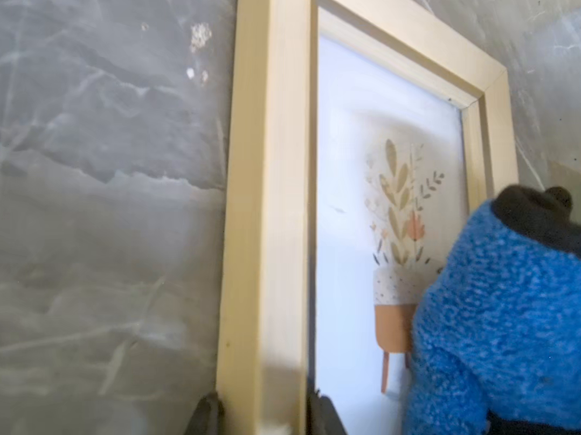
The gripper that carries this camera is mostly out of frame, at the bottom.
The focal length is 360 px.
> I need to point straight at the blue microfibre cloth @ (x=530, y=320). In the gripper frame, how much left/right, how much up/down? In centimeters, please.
The gripper should go 7.3 cm to the right and 2.2 cm up.
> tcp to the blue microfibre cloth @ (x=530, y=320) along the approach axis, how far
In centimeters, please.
Roughly 1.1 cm.
